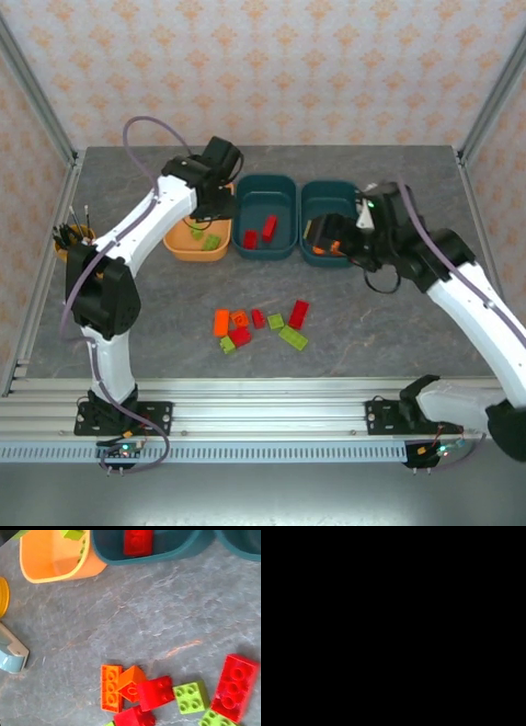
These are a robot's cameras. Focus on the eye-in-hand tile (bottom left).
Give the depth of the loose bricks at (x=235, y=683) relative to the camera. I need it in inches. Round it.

12 in

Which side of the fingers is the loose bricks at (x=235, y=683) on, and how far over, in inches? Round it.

4 in to the right

